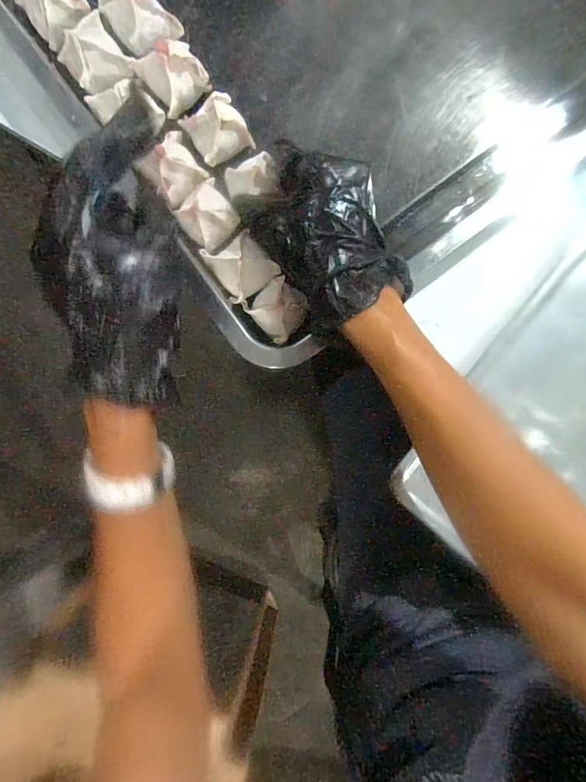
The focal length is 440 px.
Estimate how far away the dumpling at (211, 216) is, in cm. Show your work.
Opposite edges: (188, 196), (230, 238)
Actual size ≈ 4.5 cm
Apparent size = √((230 − 188)² + (238 − 196)²) = 59 px
Depth = focal length × actual size / apparent size = 440 × 4.5 / 59 = 33.6 cm
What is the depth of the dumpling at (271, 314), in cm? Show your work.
Opposite edges: (260, 291), (297, 330)
Actual size ≈ 4.0 cm
Apparent size = √((297 − 260)² + (330 − 291)²) = 54 px
Depth = focal length × actual size / apparent size = 440 × 4.0 / 54 = 32.6 cm
